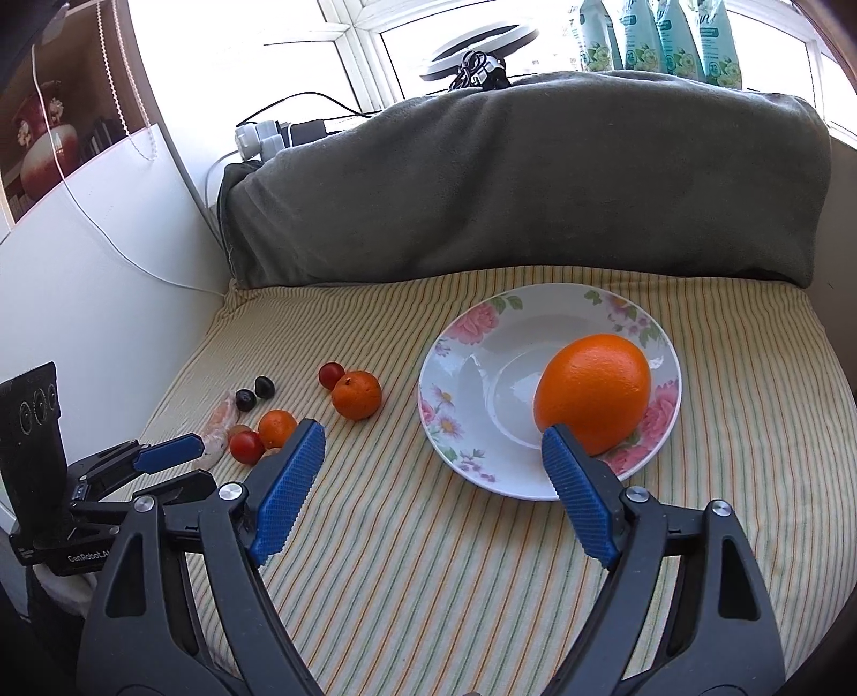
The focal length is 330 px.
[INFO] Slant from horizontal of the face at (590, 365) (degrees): 13 deg
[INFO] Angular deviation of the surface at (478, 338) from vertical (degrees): 56 deg
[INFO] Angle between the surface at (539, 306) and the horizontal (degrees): 32 deg
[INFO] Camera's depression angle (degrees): 41 deg
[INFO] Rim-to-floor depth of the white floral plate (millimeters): 28 mm
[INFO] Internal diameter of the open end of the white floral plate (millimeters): 167 mm
